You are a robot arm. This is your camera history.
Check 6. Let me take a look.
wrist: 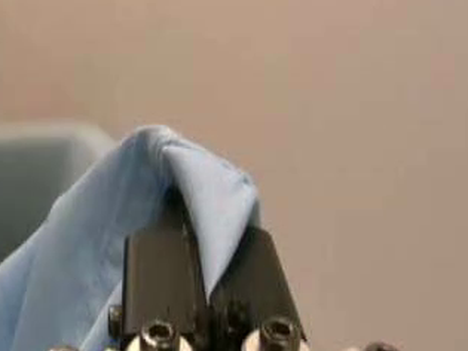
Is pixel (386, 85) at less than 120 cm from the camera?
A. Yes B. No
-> A
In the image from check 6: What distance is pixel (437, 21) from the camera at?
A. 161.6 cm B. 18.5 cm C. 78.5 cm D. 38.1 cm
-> C
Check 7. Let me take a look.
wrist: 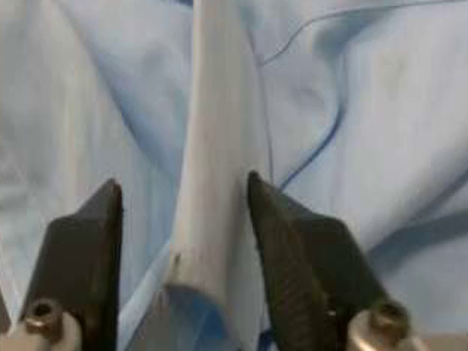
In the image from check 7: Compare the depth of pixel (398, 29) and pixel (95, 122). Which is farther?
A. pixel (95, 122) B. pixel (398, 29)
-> B
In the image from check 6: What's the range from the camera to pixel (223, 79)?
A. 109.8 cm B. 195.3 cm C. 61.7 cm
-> A
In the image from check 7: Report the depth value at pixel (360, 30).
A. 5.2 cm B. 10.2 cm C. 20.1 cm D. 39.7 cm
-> C
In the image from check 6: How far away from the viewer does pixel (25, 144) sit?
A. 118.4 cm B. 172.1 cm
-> A
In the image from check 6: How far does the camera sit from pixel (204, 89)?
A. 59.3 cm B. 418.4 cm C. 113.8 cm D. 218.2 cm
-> C
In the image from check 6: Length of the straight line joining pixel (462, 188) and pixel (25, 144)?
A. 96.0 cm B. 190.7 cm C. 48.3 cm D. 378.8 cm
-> A
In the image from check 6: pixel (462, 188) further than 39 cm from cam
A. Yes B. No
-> A
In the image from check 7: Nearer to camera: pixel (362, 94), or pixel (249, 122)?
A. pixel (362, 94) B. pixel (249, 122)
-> B
